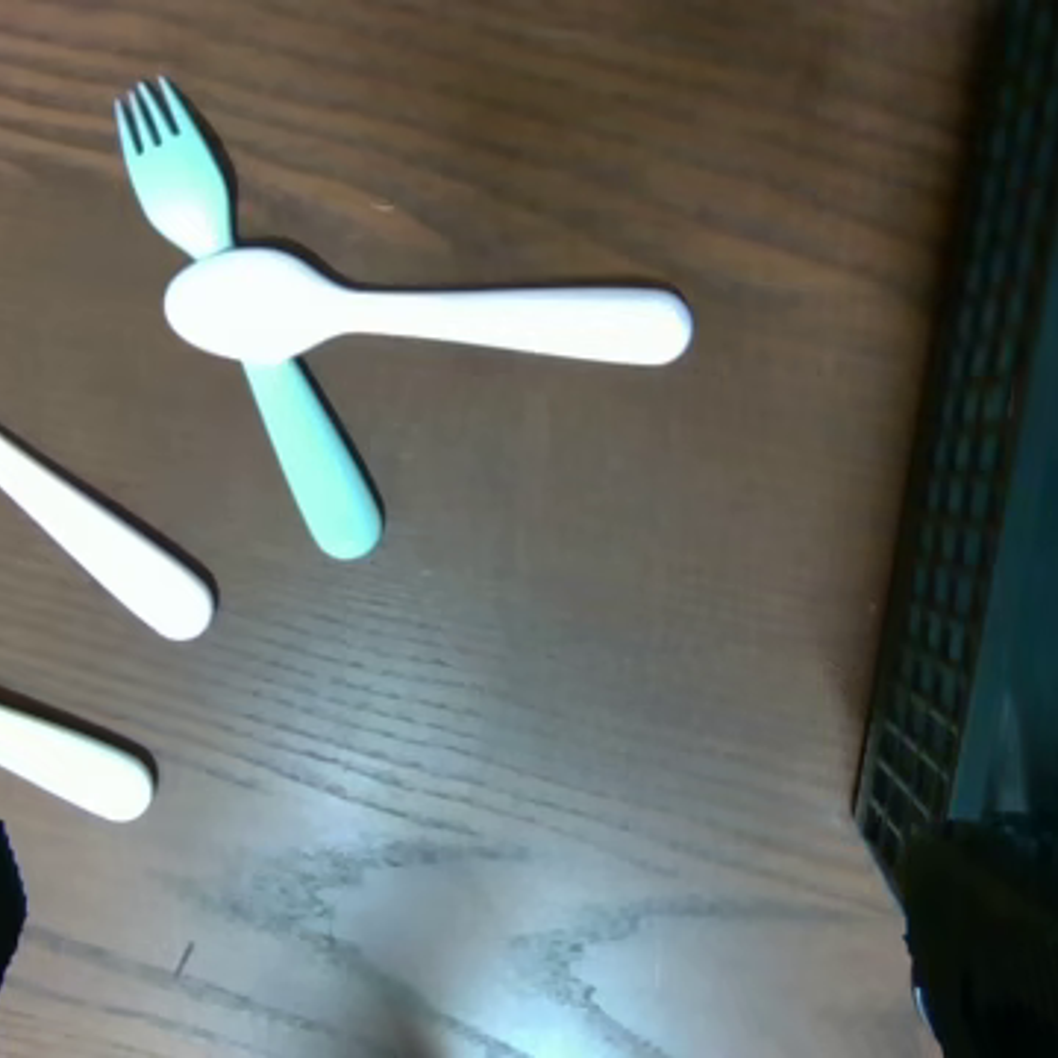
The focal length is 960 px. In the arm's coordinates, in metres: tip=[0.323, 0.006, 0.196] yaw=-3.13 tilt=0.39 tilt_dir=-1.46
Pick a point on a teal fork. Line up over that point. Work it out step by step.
Teal fork: pixel (177, 174)
Going straight down, the gripper lands at: (473, 594)
Error right in the image ≈ -0.091 m
Error up in the image ≈ 0.128 m
Image right, in the arm's axes = (cos(yaw), sin(yaw)) = (cos(-3.13), sin(-3.13)) = (-1.000, -0.012)
Image up, in the arm's axes = (-sin(yaw), cos(yaw)) = (0.012, -1.000)
Move = error right × image right + error up × image up = -0.091 × (-1.000, -0.012) + 0.128 × (0.012, -1.000) = (0.093, -0.127) m
New position = tip + move = (0.323, 0.006) + (0.093, -0.127) = (0.416, -0.121) m
Length of the move = √(0.093² + (-0.127)²) = 0.157 m
Lined up already (within 0.02 m)? 0.157 ≥ 0.02, so no
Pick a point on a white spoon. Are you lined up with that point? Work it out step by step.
White spoon: pixel (254, 307)
Going straight down, the gripper lands at: (473, 594)
Error right in the image ≈ -0.068 m
Error up in the image ≈ 0.089 m
Image right, in the arm's axes = (cos(yaw), sin(yaw)) = (cos(-3.13), sin(-3.13)) = (-1.000, -0.012)
Image up, in the arm's axes = (-sin(yaw), cos(yaw)) = (0.012, -1.000)
Move = error right × image right + error up × image up = -0.068 × (-1.000, -0.012) + 0.089 × (0.012, -1.000) = (0.069, -0.088) m
New position = tip + move = (0.323, 0.006) + (0.069, -0.088) = (0.392, -0.082) m
Length of the move = √(0.069² + (-0.088)²) = 0.112 m
Lined up (within 0.02 m)? 0.112 ≥ 0.02, so no
